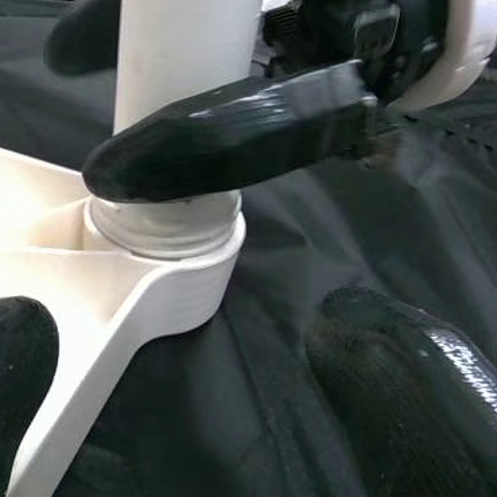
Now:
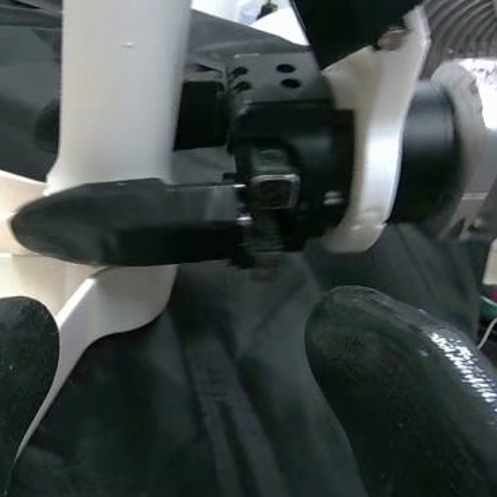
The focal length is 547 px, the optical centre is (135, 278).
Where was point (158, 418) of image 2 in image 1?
[221, 416]
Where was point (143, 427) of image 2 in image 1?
[206, 426]
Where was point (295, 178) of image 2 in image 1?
moved
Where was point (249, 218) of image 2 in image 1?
moved
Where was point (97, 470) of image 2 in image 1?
[161, 471]
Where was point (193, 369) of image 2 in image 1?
[254, 366]
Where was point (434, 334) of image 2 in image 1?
on the gripper
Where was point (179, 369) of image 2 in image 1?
[240, 366]
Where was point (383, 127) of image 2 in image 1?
moved
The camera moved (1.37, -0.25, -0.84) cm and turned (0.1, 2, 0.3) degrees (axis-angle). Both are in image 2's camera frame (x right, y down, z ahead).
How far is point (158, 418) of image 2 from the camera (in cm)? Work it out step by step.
In image 1: (221, 416)
Lens distortion: small
Without the rotation = (221, 416) rotated by (-0.1, -2, -0.3) degrees = (202, 416)
Disparity in x = 202 - 158 = 44 px
Pixels from centre = 202 - 135 = 67 px
Depth = (focal length * move right - pixels from centre * move ahead) / disparity = (547 * 1.37 - 67 * (-0.84)) / 44 = (749.39 - (-56.28)) / 44 = 805.67 / 44 = 18.3 cm
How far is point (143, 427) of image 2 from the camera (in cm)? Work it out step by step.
In image 1: (206, 426)
Lens distortion: small
Without the rotation = (206, 426) rotated by (-0.1, -2, -0.3) degrees = (187, 426)
Disparity in x = 187 - 143 = 44 px
Pixels from centre = 187 - 135 = 52 px
Depth = (focal length * move right - pixels from centre * move ahead) / disparity = (547 * 1.37 - 52 * (-0.84)) / 44 = (749.39 - (-43.68)) / 44 = 793.07 / 44 = 18.0 cm
